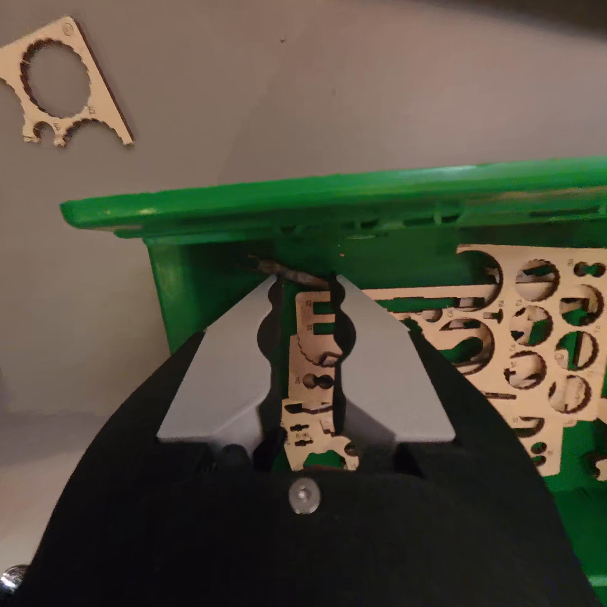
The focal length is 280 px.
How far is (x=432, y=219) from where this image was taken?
0.086 meters

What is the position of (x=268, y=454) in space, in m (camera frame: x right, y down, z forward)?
(-0.021, 0.094, 0.174)

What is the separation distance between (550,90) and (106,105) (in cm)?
21.7

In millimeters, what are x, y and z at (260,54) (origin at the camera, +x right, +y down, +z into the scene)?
(-20, -118, 133)

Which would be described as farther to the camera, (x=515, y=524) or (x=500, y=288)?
(x=500, y=288)

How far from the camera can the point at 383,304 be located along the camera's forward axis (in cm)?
15.8

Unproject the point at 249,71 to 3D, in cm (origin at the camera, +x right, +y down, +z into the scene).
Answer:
(-2.6, -11.2, 13.5)

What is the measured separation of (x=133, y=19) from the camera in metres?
0.130

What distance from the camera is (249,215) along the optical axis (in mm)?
63

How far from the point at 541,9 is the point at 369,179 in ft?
0.543

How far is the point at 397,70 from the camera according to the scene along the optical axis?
0.439 ft

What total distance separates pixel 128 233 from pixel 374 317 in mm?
81

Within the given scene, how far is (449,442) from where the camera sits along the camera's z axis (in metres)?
0.062

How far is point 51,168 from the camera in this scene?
0.481 feet

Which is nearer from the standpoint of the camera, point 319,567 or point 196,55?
point 319,567

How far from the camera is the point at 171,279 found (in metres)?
0.109

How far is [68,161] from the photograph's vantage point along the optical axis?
0.146 metres

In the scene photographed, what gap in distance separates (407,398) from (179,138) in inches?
6.20

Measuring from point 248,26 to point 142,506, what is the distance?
0.183m

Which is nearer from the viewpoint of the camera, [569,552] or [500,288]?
[569,552]

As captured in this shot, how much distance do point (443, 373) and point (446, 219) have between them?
4.7cm
